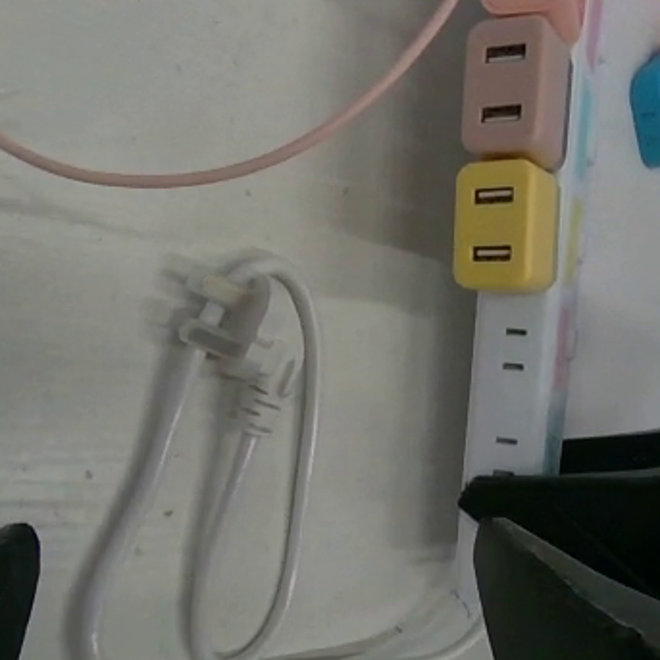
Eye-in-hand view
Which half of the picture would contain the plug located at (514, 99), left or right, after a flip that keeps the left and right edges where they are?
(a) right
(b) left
a
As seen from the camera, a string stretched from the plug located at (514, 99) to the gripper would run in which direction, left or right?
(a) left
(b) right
a
